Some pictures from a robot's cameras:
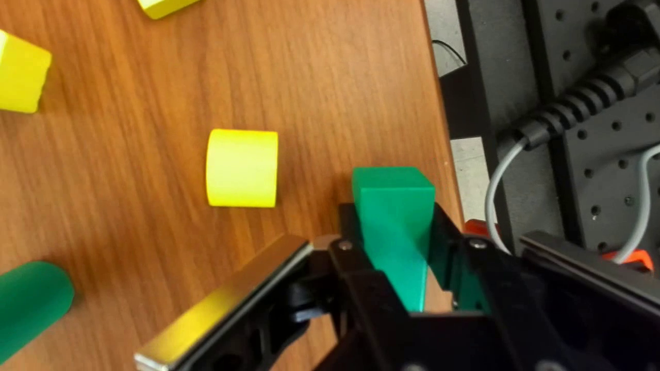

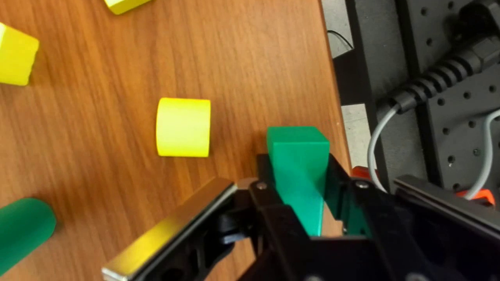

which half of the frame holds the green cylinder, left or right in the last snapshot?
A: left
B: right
A

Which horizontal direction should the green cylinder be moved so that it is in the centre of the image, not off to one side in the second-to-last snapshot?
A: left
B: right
B

